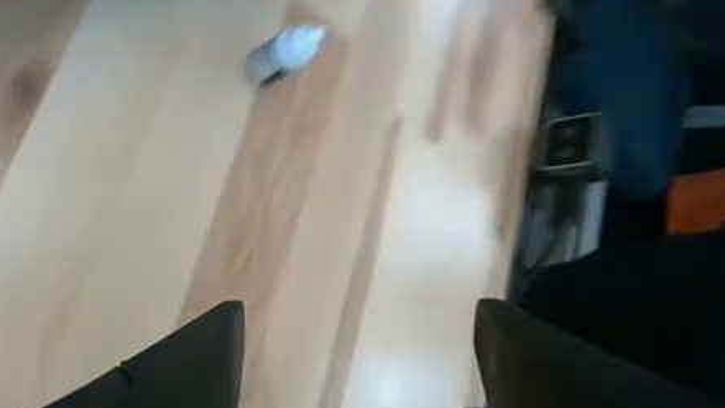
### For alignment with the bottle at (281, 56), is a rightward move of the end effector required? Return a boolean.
False

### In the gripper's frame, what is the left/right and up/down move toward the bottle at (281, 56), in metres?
Left: 0.028 m; up: 0.048 m

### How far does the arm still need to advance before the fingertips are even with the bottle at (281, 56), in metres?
Roughly 0.175 m

